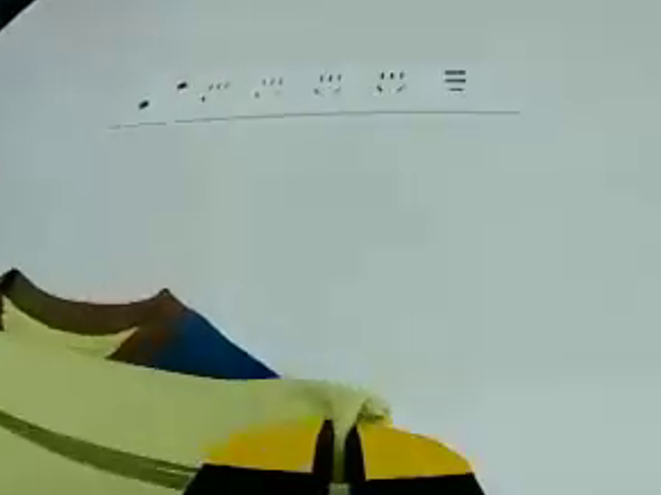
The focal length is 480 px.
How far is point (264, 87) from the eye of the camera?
0.32 meters

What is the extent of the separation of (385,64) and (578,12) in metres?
0.18

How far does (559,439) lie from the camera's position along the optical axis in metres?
0.15

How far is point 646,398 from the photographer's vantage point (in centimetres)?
15.2

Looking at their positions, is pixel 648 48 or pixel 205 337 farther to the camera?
pixel 648 48

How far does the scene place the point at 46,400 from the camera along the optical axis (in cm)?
17.8

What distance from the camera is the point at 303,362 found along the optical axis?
193mm

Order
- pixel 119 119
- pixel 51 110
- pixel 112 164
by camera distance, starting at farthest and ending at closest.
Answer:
pixel 51 110 → pixel 119 119 → pixel 112 164

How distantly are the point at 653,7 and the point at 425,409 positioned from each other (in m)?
0.40

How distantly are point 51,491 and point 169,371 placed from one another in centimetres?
7.9

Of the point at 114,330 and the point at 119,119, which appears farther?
the point at 119,119

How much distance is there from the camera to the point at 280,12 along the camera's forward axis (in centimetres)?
39.2

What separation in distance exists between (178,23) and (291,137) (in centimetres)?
24.8

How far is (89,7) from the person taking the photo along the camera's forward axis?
533 millimetres

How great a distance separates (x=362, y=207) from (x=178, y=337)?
4.24 inches

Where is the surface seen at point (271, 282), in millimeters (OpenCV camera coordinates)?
(-27, 16, 219)

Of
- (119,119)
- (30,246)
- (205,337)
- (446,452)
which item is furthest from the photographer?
(119,119)

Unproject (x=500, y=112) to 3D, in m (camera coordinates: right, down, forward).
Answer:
(0.101, -0.078, 0.263)

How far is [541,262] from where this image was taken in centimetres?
19.9

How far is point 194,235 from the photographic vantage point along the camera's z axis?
0.25m

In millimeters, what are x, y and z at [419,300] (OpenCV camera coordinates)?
(37, 23, 201)

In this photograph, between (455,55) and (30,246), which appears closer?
(30,246)

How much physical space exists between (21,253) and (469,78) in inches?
12.25
